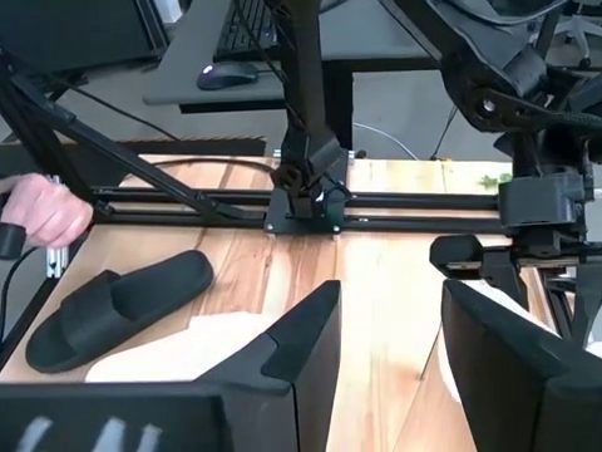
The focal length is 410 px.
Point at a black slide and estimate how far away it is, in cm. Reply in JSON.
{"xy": [118, 303], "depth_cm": 52.9}
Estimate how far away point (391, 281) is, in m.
0.610
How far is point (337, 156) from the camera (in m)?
0.607
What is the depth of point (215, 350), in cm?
50.5
